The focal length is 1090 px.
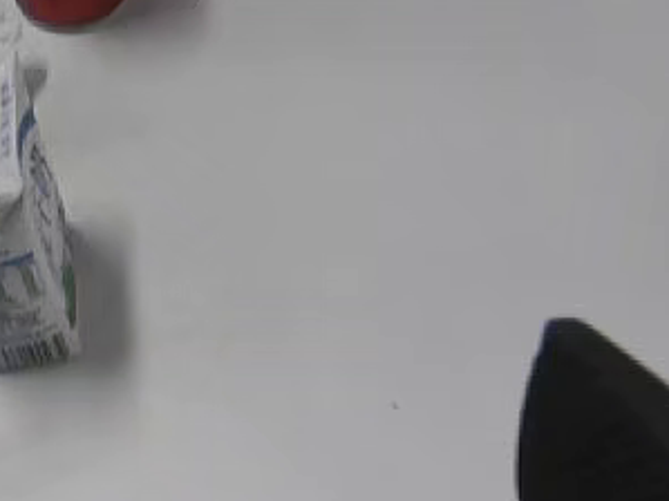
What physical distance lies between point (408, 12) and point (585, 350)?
41.7 cm

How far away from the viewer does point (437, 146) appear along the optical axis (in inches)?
18.45

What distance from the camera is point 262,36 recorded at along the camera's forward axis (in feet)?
1.64

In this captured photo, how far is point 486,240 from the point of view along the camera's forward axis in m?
0.44

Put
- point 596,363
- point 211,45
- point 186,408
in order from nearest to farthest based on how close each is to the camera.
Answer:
point 596,363
point 186,408
point 211,45

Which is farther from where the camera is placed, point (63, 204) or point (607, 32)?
point (607, 32)

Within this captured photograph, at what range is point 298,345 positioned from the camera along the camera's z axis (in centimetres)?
41.4

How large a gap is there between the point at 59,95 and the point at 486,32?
196mm

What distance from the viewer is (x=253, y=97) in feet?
1.57

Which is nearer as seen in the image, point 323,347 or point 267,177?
point 323,347

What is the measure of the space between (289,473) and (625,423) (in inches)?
11.71

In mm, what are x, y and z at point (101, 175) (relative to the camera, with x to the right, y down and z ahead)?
(-97, -31, 452)

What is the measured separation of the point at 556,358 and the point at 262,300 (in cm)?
31.5

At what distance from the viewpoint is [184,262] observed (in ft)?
1.41

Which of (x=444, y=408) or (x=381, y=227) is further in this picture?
(x=381, y=227)

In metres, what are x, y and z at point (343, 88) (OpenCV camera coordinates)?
(0.004, -0.072, 0.484)

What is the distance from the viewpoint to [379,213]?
449 mm

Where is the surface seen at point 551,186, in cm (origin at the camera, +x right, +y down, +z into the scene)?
(8.9, -2.7, 46.1)

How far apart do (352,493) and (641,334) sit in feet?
0.41

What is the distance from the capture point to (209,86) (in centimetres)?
48.1

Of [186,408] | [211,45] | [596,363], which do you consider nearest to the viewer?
[596,363]

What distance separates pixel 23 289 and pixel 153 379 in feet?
0.22

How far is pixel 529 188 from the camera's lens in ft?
1.51
